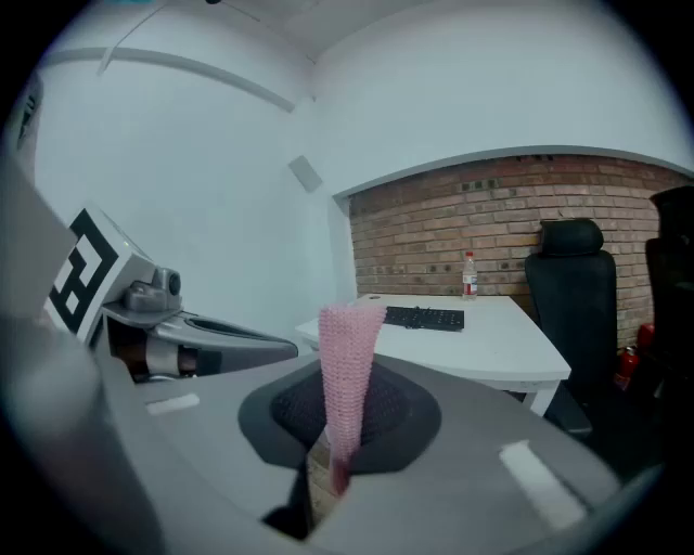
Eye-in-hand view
Question: What is the distance between the camera and the surface at (x=393, y=173)? Use centimetres. Format: JSON
Answer: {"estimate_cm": 76.8}

Question: What depth does the camera see the surface at (x=349, y=317) at? Use centimetres. Format: JSON
Answer: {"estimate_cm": 7.0}

Question: What distance is the surface at (x=359, y=237) from the camera at? Use centimetres. Format: JSON
Answer: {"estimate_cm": 109.4}

Question: How far does the camera sit from the surface at (x=234, y=312)? Use centimetres. Format: JSON
Answer: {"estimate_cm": 67.2}

Question: The surface at (x=498, y=314) and the surface at (x=394, y=166): which one is nearer to the camera? Format: JSON
Answer: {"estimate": "surface at (x=498, y=314)"}

Question: Under 40 cm from the camera, the surface at (x=384, y=283)? Format: JSON
Answer: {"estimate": false}

